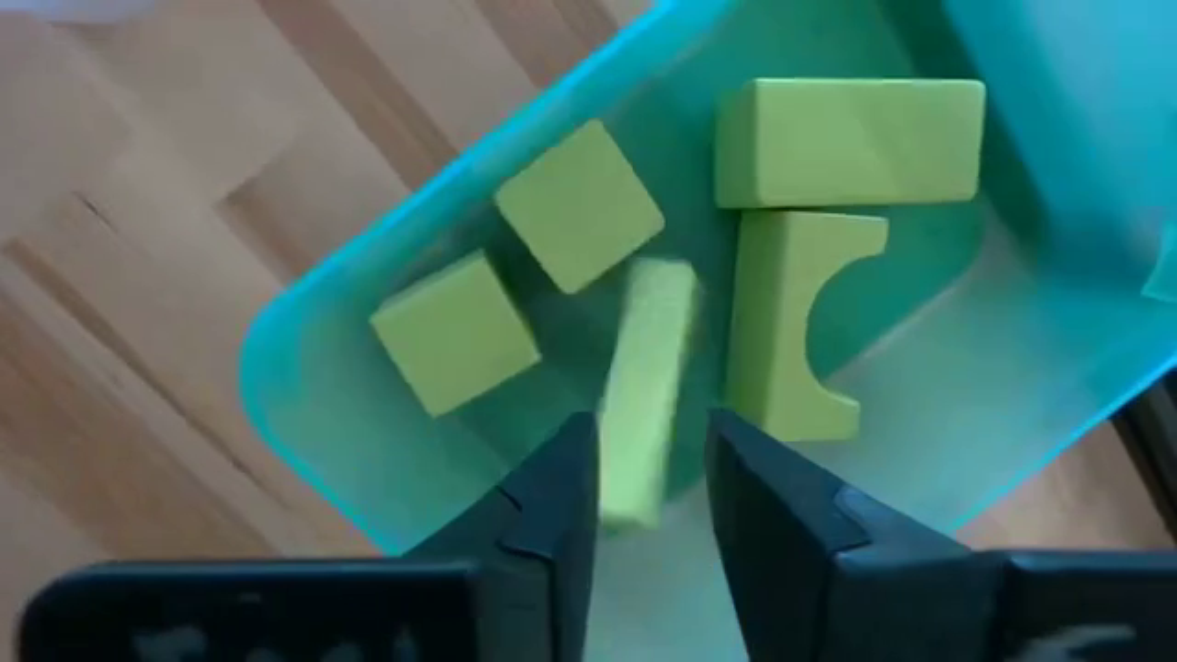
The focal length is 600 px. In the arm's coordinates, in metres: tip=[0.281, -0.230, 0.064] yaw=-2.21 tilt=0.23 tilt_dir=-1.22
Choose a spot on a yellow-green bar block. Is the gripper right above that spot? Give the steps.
Yellow-green bar block: pixel (642, 376)
Where the gripper would land: (635, 399)
Offset right in the picture ≈ 0.003 m
Offset up in the picture ≈ 0.004 m
Picture right, in the arm's axes = (cos(yaw), sin(yaw)) = (cos(-2.21), sin(-2.21)) = (-0.597, -0.803)
Picture up, in the arm's axes = (-sin(yaw), cos(yaw)) = (0.803, -0.597)
Move = offset right × picture right + offset up × picture up = 0.003 × (-0.597, -0.803) + 0.004 × (0.803, -0.597) = (0.001, -0.005) m
Goal = tip + move = (0.281, -0.230) + (0.001, -0.005) = (0.282, -0.235) m
Distance to move = √(0.001² + (-0.005)²) = 0.005 m
Lined up (within 0.02 m)? 0.005 < 0.02, so yes
